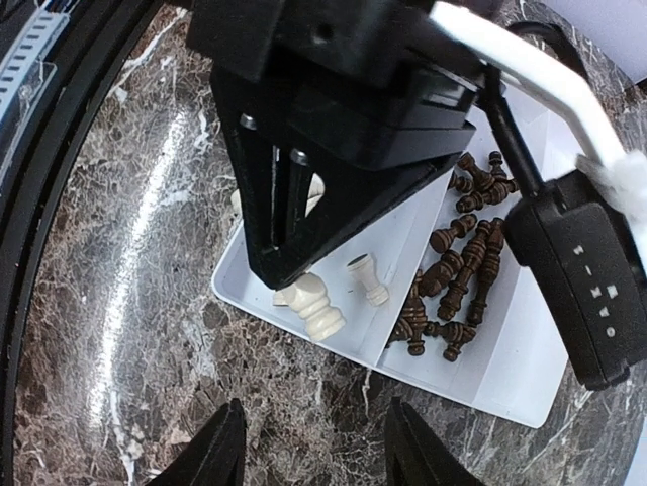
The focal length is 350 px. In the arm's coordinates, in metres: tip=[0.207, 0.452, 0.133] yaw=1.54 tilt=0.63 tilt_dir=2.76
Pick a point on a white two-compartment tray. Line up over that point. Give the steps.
White two-compartment tray: at (506, 374)
Where the gripper would land: (269, 352)
Error right in the image ≈ 0.188 m
Error up in the image ≈ -0.034 m
Image right, in the arm's axes = (cos(yaw), sin(yaw)) = (cos(1.54), sin(1.54)) = (0.031, 1.000)
Image up, in the arm's axes = (-sin(yaw), cos(yaw)) = (-1.000, 0.031)
Move = error right · image right + error up · image up = 0.188 · (0.031, 1.000) + (-0.034) · (-1.000, 0.031) = (0.040, 0.187) m
Goal = tip + move = (0.207, 0.452) + (0.040, 0.187) = (0.247, 0.639) m
Length of the move = √(0.040² + 0.187²) = 0.191 m
Already lined up (within 0.02 m)? 0.191 ≥ 0.02, so no
